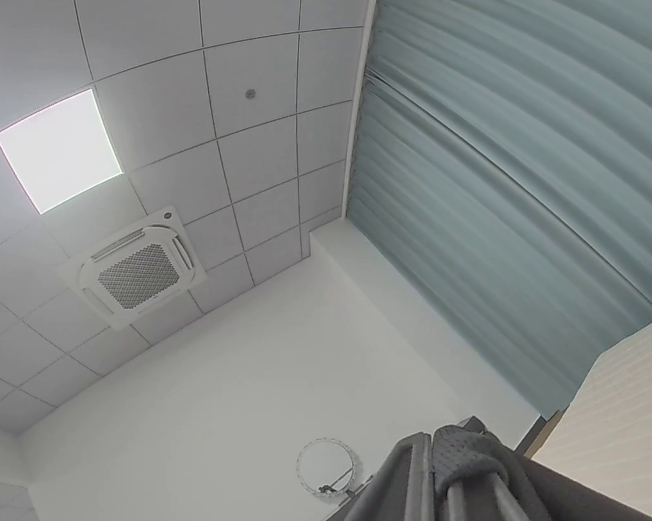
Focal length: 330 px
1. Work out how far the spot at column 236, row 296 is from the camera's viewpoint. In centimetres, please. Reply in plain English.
The camera is separated from the spot at column 236, row 296 by 352.0 centimetres.
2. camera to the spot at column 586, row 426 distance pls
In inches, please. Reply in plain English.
Measured from the camera, the spot at column 586, row 426 is 34.6 inches away.
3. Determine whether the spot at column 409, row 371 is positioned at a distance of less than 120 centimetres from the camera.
no
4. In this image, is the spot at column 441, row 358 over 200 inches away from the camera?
no
